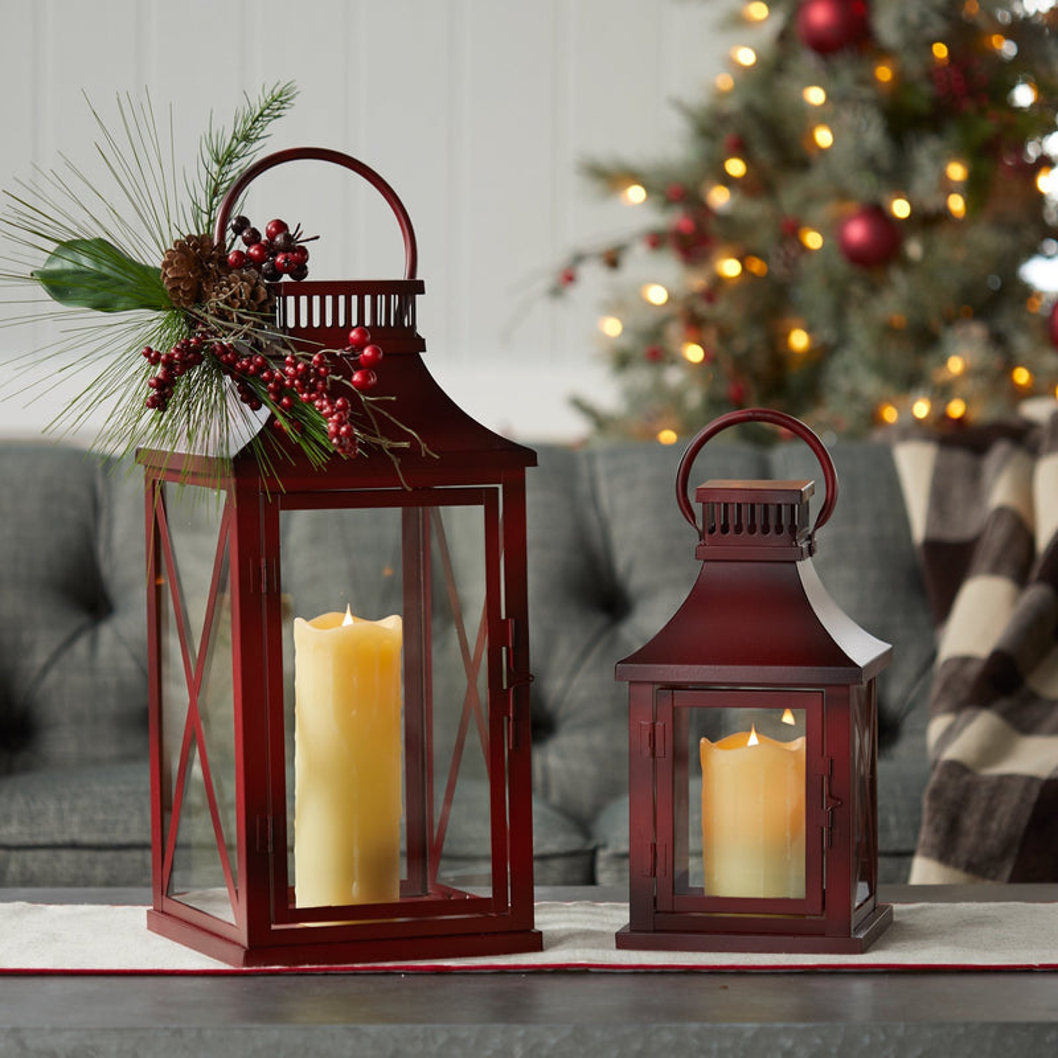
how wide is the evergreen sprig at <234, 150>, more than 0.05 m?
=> No.
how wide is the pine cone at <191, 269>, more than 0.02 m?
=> Yes.
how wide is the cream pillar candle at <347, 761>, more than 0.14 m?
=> No.
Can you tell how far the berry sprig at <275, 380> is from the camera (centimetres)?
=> 161.1 cm.
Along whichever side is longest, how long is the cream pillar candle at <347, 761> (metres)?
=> 0.194 m.
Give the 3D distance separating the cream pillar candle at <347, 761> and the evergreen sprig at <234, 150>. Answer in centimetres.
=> 41.2 cm.
